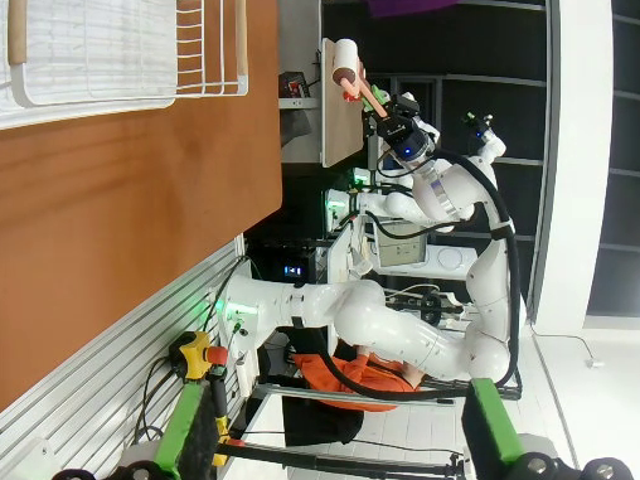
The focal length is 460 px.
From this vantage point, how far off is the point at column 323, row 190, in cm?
Roughly 207 cm.
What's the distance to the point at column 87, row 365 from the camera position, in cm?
About 61 cm.
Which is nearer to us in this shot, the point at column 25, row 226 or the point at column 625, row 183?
I'd say the point at column 25, row 226.
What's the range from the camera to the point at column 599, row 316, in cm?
The point at column 599, row 316 sits about 422 cm away.
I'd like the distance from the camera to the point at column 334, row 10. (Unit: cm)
That's 385 cm.
